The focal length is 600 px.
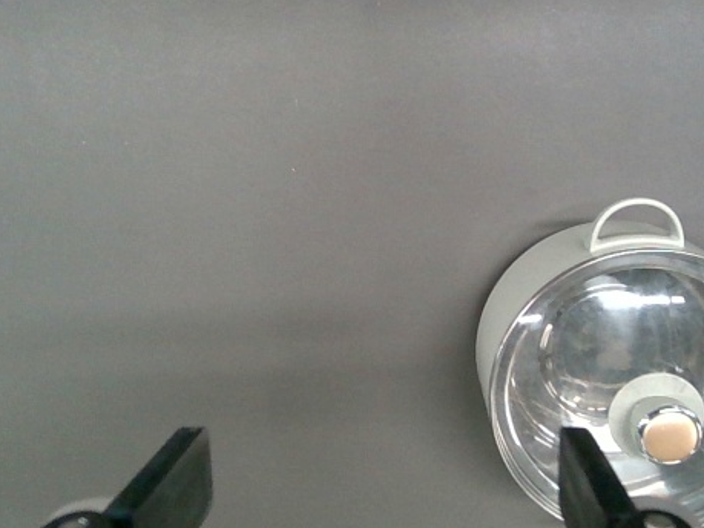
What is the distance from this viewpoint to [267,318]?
2.007 ft

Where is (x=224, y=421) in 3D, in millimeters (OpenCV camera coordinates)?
(-131, 163, 643)

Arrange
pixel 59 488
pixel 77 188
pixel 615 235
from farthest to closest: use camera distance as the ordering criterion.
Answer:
pixel 59 488
pixel 77 188
pixel 615 235

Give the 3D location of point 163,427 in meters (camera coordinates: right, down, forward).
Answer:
(-0.196, 0.171, 0.653)

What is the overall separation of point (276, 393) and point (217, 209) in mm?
198

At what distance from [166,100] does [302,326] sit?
25.4 cm

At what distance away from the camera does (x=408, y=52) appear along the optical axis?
536 mm

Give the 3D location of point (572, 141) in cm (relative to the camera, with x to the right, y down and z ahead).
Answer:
(20.7, -11.4, 53.4)

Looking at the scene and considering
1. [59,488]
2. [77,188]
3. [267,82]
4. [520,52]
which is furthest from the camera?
[59,488]

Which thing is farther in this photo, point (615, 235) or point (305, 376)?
point (305, 376)

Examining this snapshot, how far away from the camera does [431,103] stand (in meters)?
0.544

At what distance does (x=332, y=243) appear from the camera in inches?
23.06

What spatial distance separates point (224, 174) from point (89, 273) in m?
0.176

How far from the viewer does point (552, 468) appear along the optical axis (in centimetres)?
47.5

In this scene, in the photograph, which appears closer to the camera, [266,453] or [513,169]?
[513,169]

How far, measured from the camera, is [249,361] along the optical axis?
62.4cm

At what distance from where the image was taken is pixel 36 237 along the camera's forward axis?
625 mm

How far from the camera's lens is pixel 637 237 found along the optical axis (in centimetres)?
44.0

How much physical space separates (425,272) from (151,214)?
10.87 inches

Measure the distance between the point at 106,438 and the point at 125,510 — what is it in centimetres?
59.8

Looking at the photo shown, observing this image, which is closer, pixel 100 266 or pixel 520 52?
pixel 520 52

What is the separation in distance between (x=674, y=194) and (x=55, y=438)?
0.682 m

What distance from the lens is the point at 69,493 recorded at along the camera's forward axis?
0.685 metres
